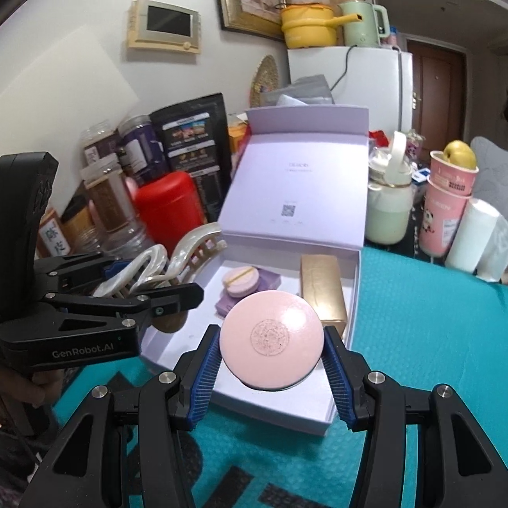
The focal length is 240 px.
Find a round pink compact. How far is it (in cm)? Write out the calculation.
Pixel: (271, 334)
Edges: (235, 376), (308, 303)
Apparent size = √((308 − 235)² + (376 − 303)²) = 103 px
Actual size ≈ 4.8 cm
Distance from the camera = focal length × actual size / apparent size = 240 × 4.8 / 103 = 11.2 cm
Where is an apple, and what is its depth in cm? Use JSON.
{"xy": [458, 152], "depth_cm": 24.1}
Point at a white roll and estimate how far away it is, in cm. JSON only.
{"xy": [475, 230], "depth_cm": 27.0}
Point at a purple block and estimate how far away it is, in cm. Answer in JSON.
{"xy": [269, 279], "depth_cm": 33.5}
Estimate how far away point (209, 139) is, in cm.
37.2
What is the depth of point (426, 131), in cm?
262.4
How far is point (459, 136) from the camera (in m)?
2.348
